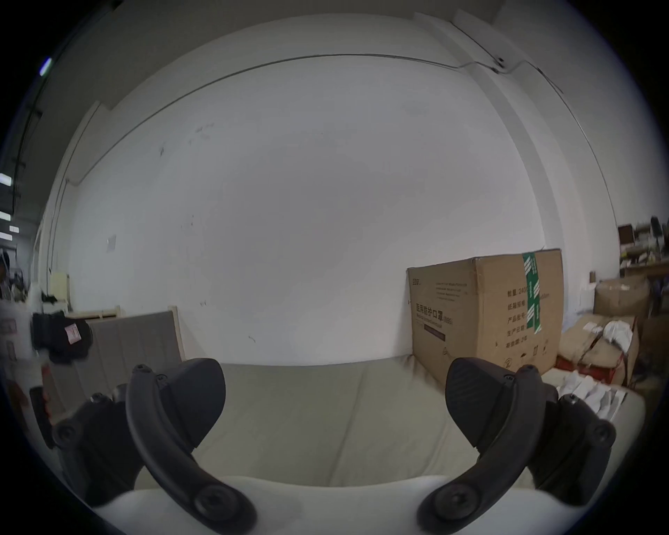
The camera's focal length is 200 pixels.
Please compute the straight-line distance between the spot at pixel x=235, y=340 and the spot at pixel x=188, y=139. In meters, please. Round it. 1.71 m
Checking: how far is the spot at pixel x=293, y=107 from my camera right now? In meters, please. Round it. About 1.16 m.
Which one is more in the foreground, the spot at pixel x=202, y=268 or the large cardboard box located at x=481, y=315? The large cardboard box located at x=481, y=315.
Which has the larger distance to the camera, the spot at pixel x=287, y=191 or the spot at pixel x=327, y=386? The spot at pixel x=287, y=191 is more distant.
